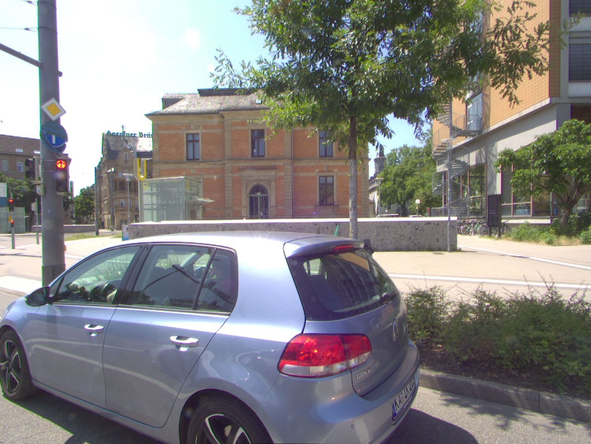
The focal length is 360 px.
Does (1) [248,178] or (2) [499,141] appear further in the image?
(1) [248,178]

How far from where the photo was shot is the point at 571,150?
17.7 m

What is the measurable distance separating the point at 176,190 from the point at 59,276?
2248 centimetres

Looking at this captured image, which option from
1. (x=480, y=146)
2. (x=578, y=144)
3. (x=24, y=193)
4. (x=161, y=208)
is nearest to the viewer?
(x=578, y=144)

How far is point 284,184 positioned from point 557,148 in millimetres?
19711

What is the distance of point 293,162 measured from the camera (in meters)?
33.3

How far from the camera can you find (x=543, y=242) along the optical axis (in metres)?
17.9

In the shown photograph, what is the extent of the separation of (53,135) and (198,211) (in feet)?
57.5

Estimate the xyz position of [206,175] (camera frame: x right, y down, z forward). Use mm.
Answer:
(-8347, -4126, 33482)

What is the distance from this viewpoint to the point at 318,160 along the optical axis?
3314cm

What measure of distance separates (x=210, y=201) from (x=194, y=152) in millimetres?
4670

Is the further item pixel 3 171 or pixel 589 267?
pixel 3 171

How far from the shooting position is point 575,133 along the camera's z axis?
19.3 meters

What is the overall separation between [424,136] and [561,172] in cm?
1886

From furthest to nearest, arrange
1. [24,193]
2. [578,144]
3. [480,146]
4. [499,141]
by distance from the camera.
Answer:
[24,193], [480,146], [499,141], [578,144]

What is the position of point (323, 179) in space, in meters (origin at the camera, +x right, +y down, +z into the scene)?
(2.62, -3.92, 35.41)

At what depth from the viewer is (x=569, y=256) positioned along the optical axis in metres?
13.5

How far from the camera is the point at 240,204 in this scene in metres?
32.7

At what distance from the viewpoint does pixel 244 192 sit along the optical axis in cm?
3259

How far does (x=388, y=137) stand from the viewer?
219 inches

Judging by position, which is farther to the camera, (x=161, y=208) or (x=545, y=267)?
(x=161, y=208)

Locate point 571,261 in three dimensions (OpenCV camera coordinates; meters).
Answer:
(8.98, 1.23, 12.12)

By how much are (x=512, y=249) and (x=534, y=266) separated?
6.55 m
